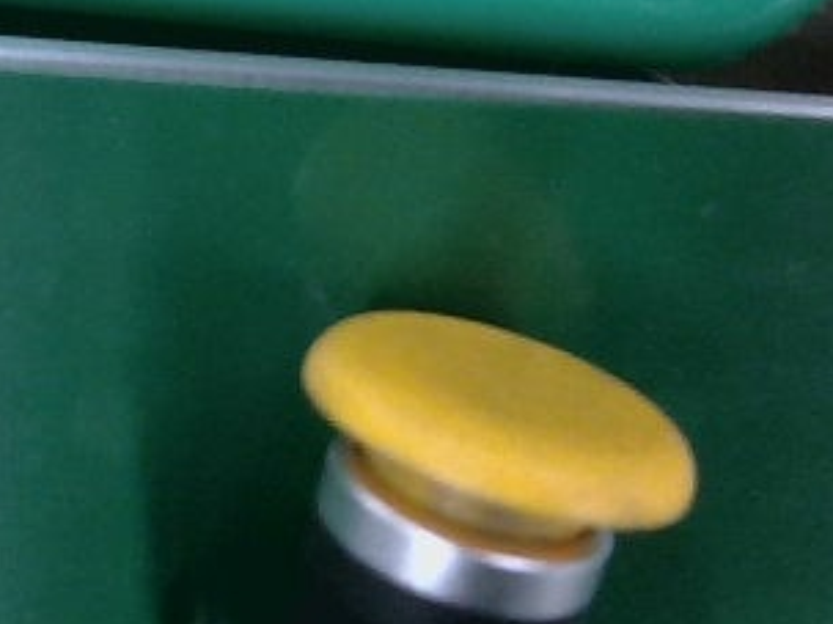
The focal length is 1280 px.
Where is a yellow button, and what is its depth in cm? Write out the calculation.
Pixel: (479, 427)
Opposite edges: (303, 368), (689, 504)
Size in pixels = sqrt((689 - 303)^2 + (504 - 368)^2) = 409 px
Real size: about 4.0 cm
Distance = focal length * real size / size in pixels = 1280 * 4.0 / 409 = 12.5 cm
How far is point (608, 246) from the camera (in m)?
0.141
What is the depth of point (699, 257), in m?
0.142
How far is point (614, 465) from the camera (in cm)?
11.9
